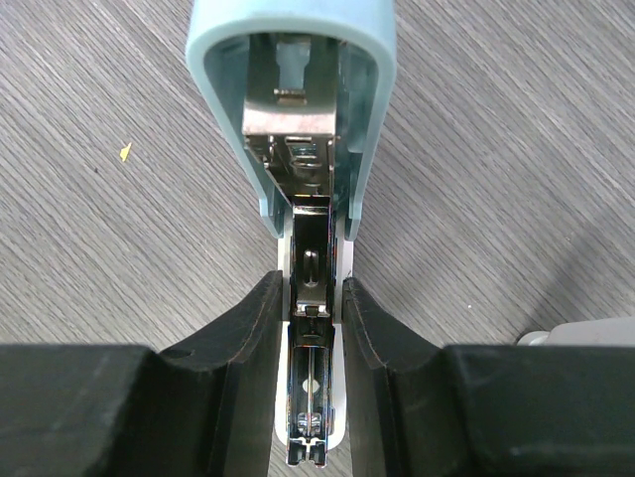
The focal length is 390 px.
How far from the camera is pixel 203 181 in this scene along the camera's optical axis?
167 millimetres

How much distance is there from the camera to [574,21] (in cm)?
15.9

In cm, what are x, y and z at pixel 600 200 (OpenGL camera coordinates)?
(11.9, 1.6, -16.2)

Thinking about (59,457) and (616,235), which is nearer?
(59,457)

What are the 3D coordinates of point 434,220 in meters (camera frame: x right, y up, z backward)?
(0.049, 0.008, -0.165)

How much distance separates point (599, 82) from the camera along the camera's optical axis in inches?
6.30

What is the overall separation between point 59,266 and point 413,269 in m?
0.156

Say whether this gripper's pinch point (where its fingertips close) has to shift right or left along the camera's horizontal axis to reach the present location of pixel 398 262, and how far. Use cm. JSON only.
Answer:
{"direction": "right", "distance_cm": 3.7}

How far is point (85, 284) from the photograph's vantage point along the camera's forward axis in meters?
0.171

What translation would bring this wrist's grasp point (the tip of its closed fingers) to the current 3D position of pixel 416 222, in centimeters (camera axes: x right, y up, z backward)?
(4.4, 2.5, -1.6)

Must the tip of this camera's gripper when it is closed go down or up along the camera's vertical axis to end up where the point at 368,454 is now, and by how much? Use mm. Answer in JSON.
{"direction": "down", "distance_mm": 23}

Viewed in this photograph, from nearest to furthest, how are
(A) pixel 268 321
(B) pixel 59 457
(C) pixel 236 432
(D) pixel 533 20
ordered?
(B) pixel 59 457 < (C) pixel 236 432 < (A) pixel 268 321 < (D) pixel 533 20

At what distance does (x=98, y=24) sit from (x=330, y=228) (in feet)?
0.454

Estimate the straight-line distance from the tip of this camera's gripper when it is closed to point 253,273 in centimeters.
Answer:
3.2

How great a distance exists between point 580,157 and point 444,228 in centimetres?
6.4

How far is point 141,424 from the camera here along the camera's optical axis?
0.038 metres

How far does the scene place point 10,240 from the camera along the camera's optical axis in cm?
17.1

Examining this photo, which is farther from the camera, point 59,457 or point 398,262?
point 398,262

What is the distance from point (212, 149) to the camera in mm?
166

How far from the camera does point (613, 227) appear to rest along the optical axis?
0.533ft

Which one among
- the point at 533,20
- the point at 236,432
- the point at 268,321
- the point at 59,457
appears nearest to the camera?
the point at 59,457

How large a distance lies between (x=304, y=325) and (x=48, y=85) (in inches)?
5.96

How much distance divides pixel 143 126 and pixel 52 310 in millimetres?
91

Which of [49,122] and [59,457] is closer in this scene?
[59,457]

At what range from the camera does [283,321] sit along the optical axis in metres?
0.140

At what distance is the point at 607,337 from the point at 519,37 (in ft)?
0.399

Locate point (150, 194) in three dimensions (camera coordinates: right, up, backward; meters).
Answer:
(-0.073, 0.019, -0.168)
